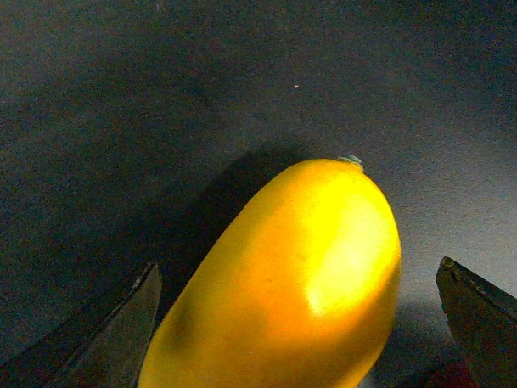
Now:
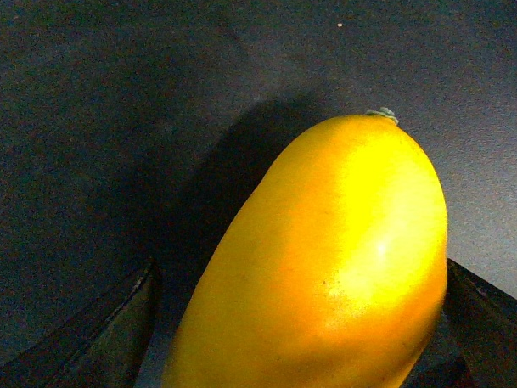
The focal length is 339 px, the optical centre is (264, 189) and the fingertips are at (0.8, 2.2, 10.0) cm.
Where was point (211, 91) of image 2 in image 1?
[190, 147]
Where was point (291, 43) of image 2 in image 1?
[253, 103]
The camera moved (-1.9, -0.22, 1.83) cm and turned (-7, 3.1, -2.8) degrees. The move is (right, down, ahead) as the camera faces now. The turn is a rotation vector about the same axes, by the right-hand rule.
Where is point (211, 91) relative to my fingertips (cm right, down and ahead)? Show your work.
In image 1: (190, 147)
Lens distortion: small
Corrected for the turn = (190, 147) rotated by (7, -3.1, 2.8) degrees = (172, 99)
Parallax in x = 172 - 211 = -39 px
Pixels from centre = 172 - 264 = -92 px
Depth = (focal length · move right - pixels from centre · move ahead) / parallax = (339 · (-1.9) - (-92) · 1.83) / (-39) = (-644.1 - (-168.36)) / (-39) = -475.74 / (-39) = 12.2 cm
Right of the camera = (x - centre x) · depth / focal length = (211 - 264) · 12.2 / 339 = -1.9 cm
Down from the camera = (y - centre y) · depth / focal length = (91 - 189) · 12.2 / 339 = -3.5 cm
Offset = (right, down, depth) - fingertips = (-1.9, -3.5, 12.2) - (0.8, 2.2, 10.0) = (-2.7, -5.7, 2.2) cm
Is that point where the fingertips would close? no
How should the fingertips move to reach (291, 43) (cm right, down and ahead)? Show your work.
In image 1: (253, 103)
Lens distortion: small
Corrected for the turn = (253, 103) rotated by (7, -3.1, 2.8) degrees = (239, 56)
Parallax in x = 239 - 291 = -52 px
Pixels from centre = 239 - 264 = -25 px
Depth = (focal length · move right - pixels from centre · move ahead) / parallax = (339 · (-1.9) - (-25) · 1.83) / (-52) = (-644.1 - (-45.75)) / (-52) = -598.35 / (-52) = 11.5 cm
Right of the camera = (x - centre x) · depth / focal length = (291 - 264) · 11.5 / 339 = 0.9 cm
Down from the camera = (y - centre y) · depth / focal length = (43 - 189) · 11.5 / 339 = -5.0 cm
Offset = (right, down, depth) - fingertips = (0.9, -5.0, 11.5) - (0.8, 2.2, 10.0) = (0.1, -7.2, 1.5) cm
Is that point where the fingertips would close? no
